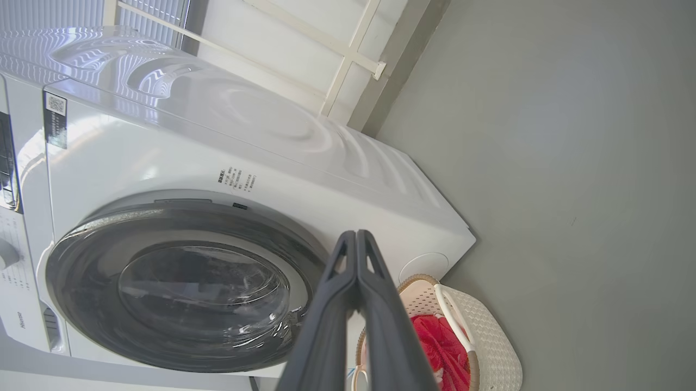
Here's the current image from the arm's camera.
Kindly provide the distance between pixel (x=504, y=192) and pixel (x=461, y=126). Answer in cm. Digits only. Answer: 23.2
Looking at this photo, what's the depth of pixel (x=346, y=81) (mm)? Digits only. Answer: 1093
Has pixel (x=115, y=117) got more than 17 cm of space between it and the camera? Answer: Yes
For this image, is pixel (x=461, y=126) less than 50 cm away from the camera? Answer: No
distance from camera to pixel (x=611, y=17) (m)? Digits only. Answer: 0.405
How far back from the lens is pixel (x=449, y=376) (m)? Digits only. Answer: 0.385
